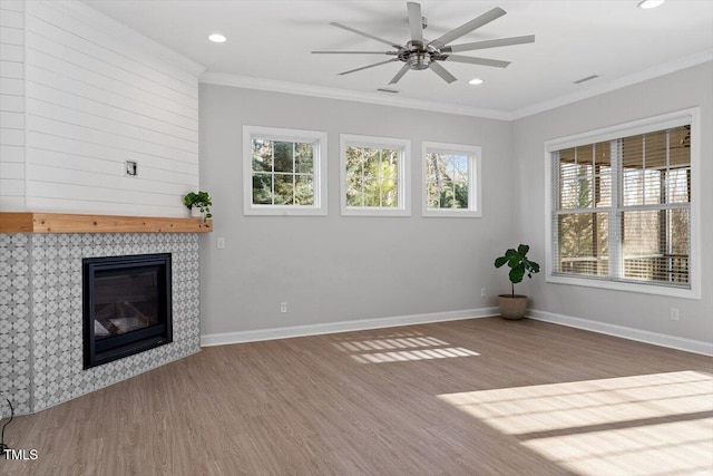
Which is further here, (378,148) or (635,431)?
(378,148)

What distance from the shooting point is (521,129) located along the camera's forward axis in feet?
21.9

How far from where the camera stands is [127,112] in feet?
12.9

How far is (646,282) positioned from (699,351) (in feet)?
2.85

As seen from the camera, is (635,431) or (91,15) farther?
(91,15)

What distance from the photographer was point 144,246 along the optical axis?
4098 mm

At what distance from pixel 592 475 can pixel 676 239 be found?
3637 mm

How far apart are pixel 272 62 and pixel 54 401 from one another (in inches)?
140

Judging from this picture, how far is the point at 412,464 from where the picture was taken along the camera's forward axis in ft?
7.88

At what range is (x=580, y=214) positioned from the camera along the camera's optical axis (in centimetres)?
594

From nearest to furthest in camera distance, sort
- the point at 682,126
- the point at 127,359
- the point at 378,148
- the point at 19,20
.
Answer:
the point at 19,20
the point at 127,359
the point at 682,126
the point at 378,148

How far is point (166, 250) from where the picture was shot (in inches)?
171

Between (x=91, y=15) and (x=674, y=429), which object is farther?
(x=91, y=15)

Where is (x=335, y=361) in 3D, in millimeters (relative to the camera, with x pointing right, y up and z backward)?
(-196, -1176, -4332)

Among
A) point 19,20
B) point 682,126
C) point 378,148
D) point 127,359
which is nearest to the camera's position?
point 19,20

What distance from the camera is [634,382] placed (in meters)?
3.70

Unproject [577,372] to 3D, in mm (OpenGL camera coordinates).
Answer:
(1930, -1176, -3975)

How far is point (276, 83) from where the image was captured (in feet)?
17.2

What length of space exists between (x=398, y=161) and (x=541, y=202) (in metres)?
2.11

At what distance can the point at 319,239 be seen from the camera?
18.1 feet

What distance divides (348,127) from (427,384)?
3330 millimetres

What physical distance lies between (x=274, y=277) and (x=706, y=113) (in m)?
4.79

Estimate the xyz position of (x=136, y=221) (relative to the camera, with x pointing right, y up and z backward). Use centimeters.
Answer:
(-188, 14, -390)
